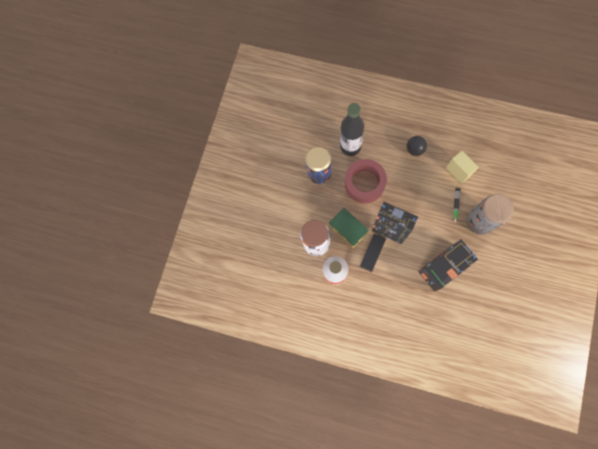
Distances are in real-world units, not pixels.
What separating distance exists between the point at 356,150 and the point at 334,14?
126.8 cm

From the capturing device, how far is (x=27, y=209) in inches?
83.34

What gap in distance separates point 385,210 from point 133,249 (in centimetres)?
136.0

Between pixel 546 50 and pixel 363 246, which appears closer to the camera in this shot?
pixel 363 246

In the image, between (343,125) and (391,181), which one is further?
(391,181)

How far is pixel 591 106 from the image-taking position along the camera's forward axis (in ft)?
6.61

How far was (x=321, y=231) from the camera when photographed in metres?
1.09

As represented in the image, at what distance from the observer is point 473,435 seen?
5.788ft

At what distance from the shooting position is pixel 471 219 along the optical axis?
3.835ft

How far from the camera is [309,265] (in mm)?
1226

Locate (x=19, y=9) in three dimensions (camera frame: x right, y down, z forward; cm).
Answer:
(-140.7, -108.0, 235.5)

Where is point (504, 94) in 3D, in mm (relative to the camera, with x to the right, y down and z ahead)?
(946, -596, 2059)

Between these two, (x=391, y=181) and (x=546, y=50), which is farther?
(x=546, y=50)

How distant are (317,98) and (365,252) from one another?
0.48m

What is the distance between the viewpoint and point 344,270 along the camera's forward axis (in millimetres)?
1110

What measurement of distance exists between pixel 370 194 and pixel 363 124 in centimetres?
18.4

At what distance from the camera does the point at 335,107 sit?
1.32 meters
